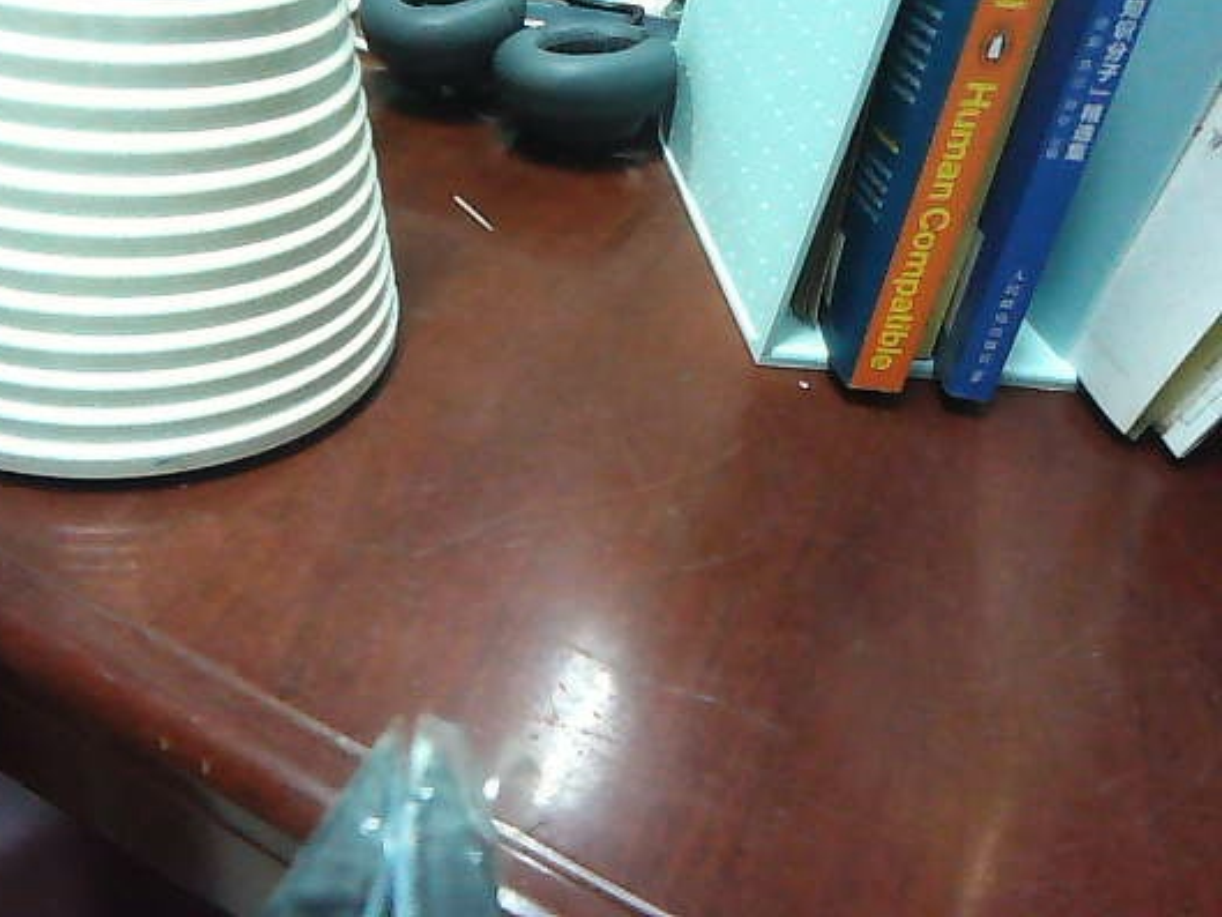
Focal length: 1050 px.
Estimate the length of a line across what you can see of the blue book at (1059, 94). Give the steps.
Actual size ≈ 2.3 cm
Endpoints: (1029, 83), (1107, 112)
Size in pixels = √((1107 - 1029)² + (112 - 83)²) = 83 px
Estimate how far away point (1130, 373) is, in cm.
35.3
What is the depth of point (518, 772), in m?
0.222
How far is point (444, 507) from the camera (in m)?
0.281
